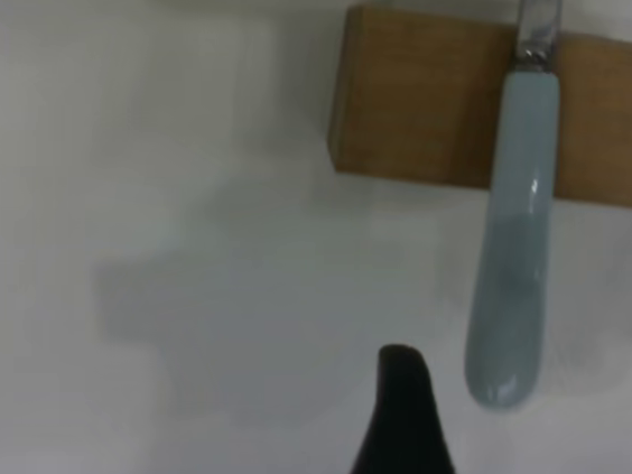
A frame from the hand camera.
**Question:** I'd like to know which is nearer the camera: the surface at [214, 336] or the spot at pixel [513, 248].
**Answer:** the spot at pixel [513, 248]

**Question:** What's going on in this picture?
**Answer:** A utensil with a pale blue-grey handle rests across a brown wooden block on a whitish surface, with a dark, blurry tip poking in at the bottom.

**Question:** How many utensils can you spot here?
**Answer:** There is one utensil, partly in view.

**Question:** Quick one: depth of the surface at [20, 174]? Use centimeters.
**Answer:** roughly 16.2 cm

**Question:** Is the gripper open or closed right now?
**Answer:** Can't tell from this view

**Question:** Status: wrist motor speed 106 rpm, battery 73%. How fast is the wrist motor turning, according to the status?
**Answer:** The wrist motor speed is 106 rpm.

